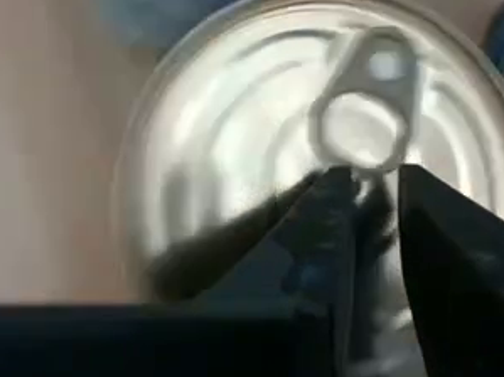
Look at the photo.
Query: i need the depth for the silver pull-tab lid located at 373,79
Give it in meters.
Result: Around 0.119 m
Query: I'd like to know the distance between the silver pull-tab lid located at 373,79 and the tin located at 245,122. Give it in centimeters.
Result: Around 2.9 cm
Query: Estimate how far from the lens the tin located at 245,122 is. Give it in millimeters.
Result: Around 113 mm
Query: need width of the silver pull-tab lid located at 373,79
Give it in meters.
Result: Around 0.021 m
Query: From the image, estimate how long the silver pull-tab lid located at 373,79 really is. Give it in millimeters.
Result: Around 31 mm
